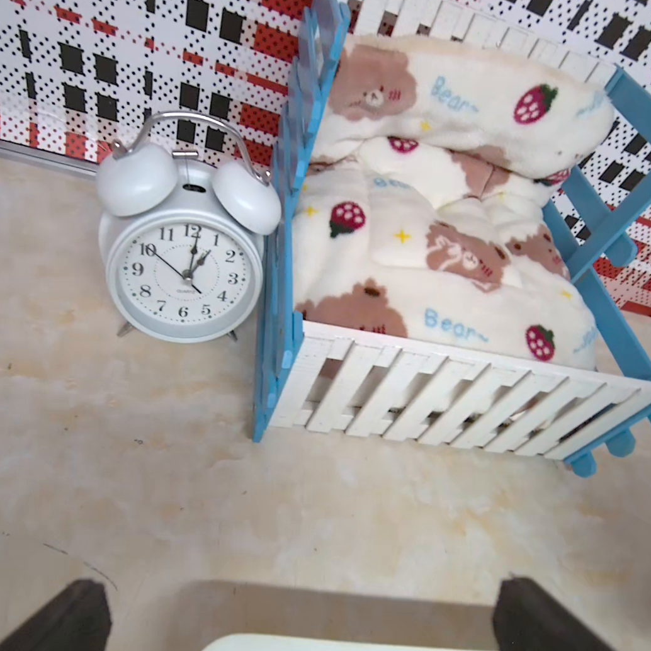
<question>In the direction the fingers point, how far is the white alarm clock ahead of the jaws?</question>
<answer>About 200 mm.</answer>
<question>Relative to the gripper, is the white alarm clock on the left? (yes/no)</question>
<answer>Yes.</answer>
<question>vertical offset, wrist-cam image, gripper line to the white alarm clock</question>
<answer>Up: 48 mm.</answer>
